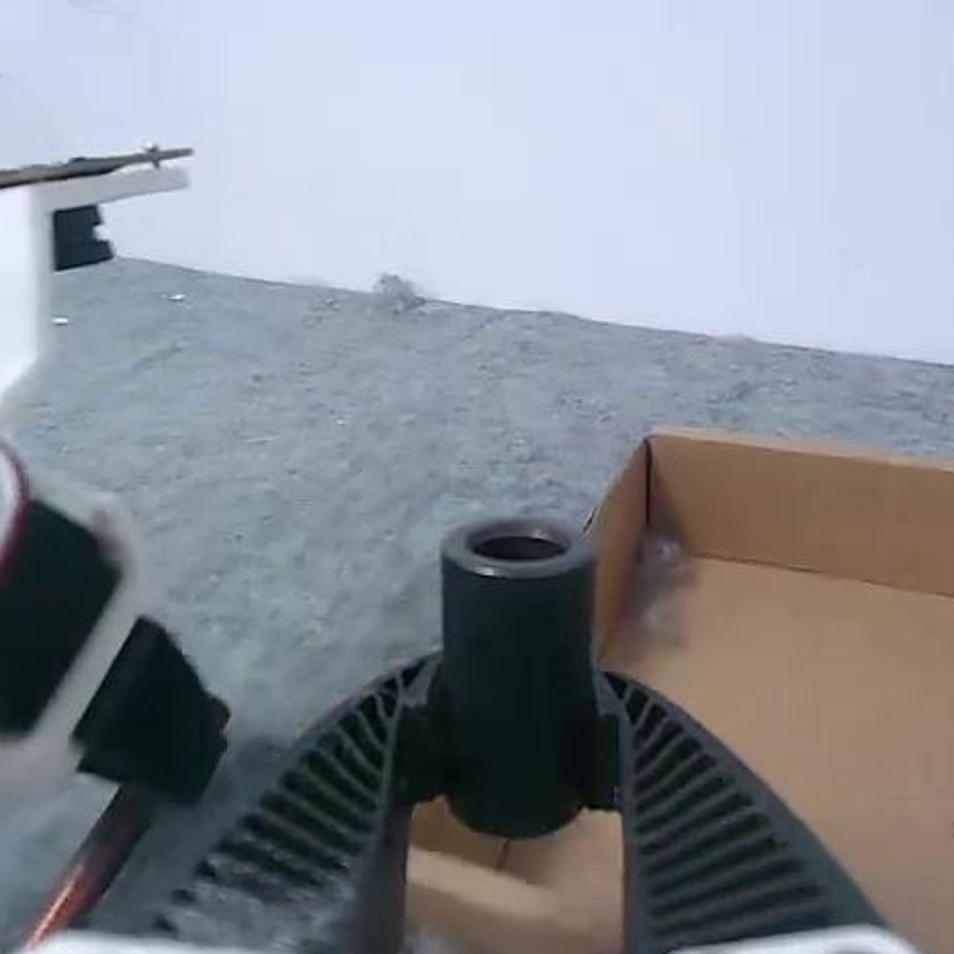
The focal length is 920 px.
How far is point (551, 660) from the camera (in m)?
0.106
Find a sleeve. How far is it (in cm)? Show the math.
Position in the image: (514, 664)
Edges: (431, 685), (594, 671)
Span in pixels = sqrt((594 - 431)^2 + (685 - 671)^2) = 164 px
True span: about 2.0 cm
Depth = focal length * true span / span in pixels = 920 * 2.0 / 164 = 11.2 cm
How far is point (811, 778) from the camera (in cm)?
21.1
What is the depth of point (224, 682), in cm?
25.1
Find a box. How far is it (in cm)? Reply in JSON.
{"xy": [887, 678], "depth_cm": 23.7}
